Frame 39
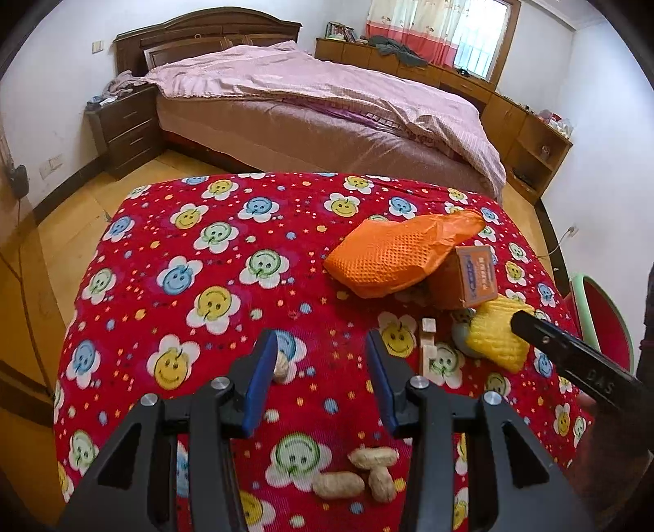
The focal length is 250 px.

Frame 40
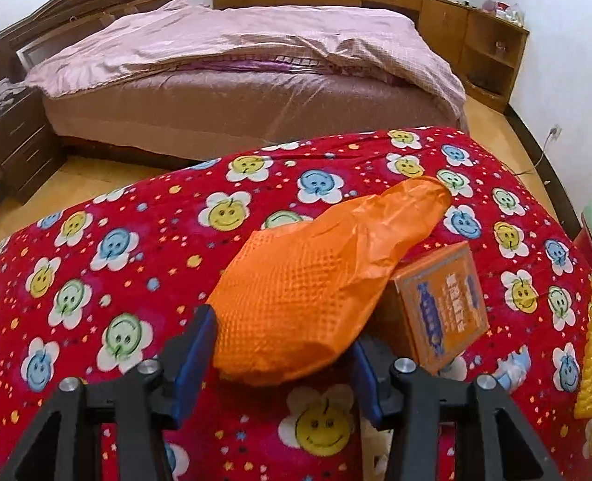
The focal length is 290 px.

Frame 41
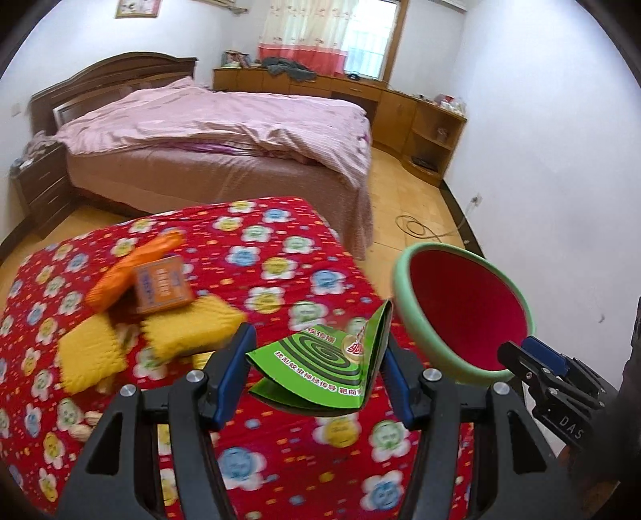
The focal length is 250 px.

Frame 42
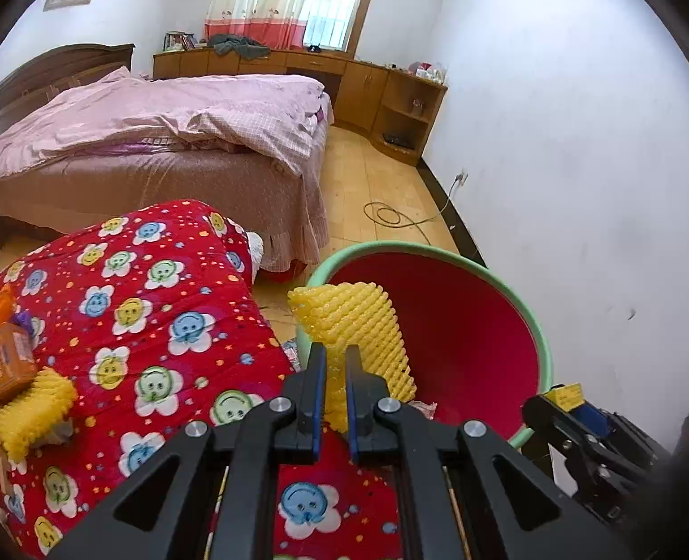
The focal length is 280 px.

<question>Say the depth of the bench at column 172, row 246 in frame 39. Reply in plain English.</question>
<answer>The bench at column 172, row 246 in frame 39 appears at a camera distance of 19.6cm.</answer>
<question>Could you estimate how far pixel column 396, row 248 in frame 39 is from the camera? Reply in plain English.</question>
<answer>Looking through the camera, pixel column 396, row 248 in frame 39 is about 17.1cm away.</answer>
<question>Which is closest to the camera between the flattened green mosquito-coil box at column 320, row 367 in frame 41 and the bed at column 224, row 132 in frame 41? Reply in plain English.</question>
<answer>From the camera's viewpoint, the closer of the flattened green mosquito-coil box at column 320, row 367 in frame 41 and the bed at column 224, row 132 in frame 41 is the flattened green mosquito-coil box.</answer>
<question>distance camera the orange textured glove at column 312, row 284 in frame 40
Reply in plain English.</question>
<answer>The orange textured glove at column 312, row 284 in frame 40 appears at a camera distance of 10.5cm.</answer>
